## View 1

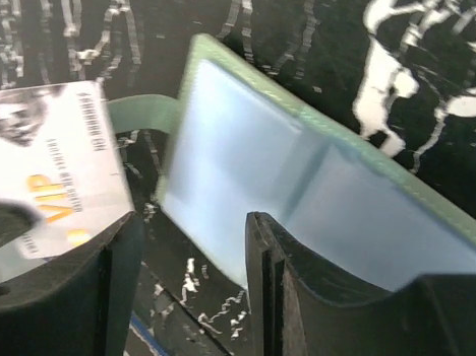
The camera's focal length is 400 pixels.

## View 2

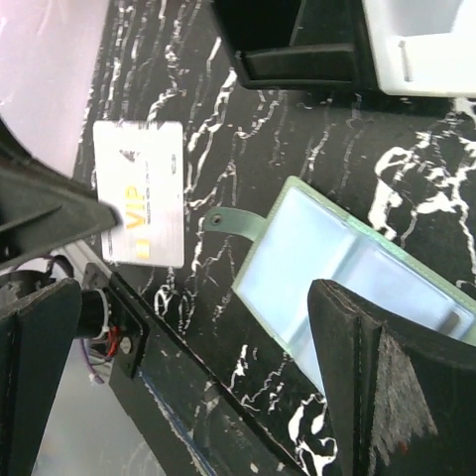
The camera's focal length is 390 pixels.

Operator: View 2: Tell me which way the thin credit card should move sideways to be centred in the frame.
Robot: right
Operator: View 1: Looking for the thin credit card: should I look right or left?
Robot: left
